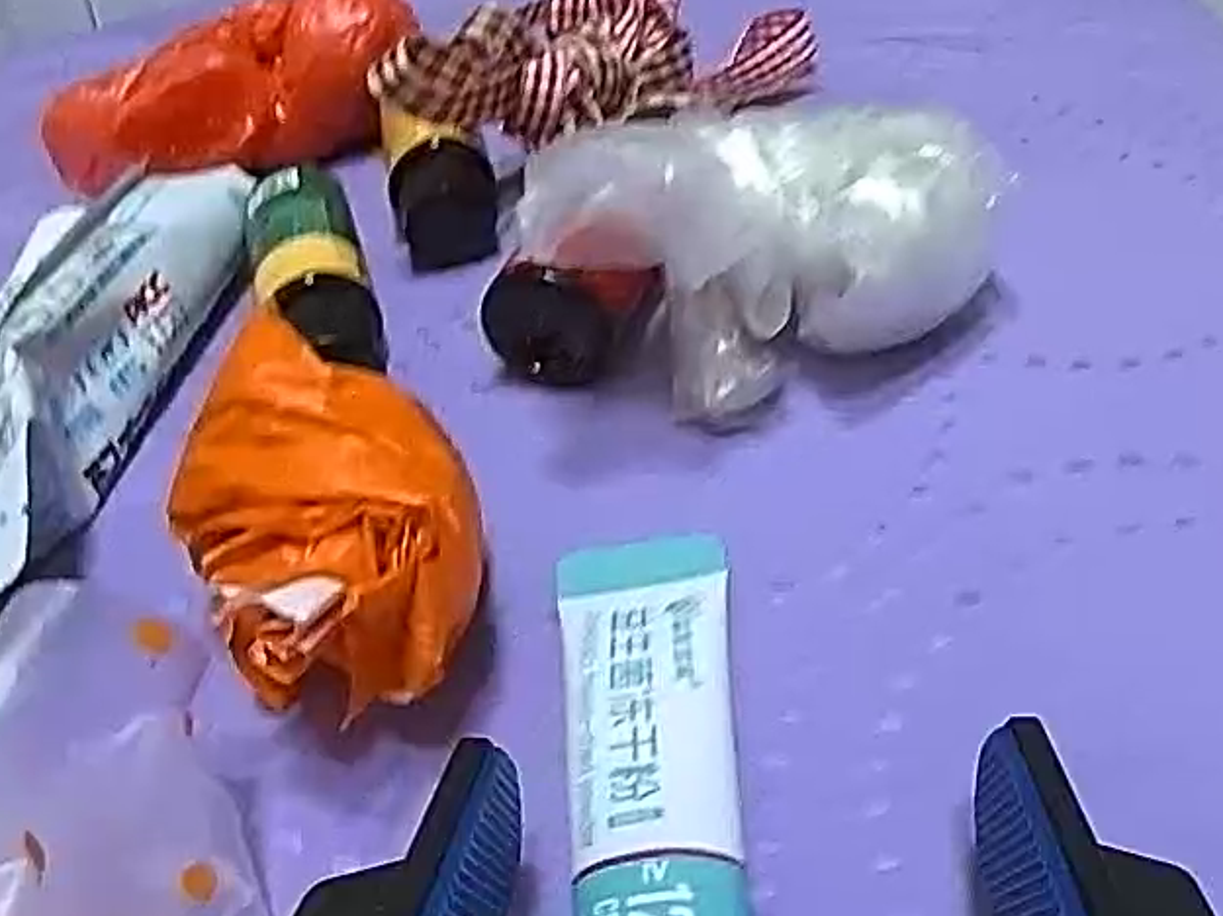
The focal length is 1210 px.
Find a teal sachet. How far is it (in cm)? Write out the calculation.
Pixel: (662, 860)
Opposite edges: (574, 862), (744, 848)
Span in pixels = √((744 - 574)² + (862 - 848)²) = 171 px
Actual span ≈ 1.8 cm
Depth = focal length · actual span / span in pixels = 1210 · 1.8 / 171 = 12.7 cm
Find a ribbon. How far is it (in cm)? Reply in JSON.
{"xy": [593, 38], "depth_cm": 26.6}
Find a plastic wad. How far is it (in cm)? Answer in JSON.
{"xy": [848, 233], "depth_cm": 17.7}
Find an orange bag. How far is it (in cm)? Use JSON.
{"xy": [339, 547], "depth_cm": 13.3}
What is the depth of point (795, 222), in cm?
17.6
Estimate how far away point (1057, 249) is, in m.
0.226
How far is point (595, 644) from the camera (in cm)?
15.3
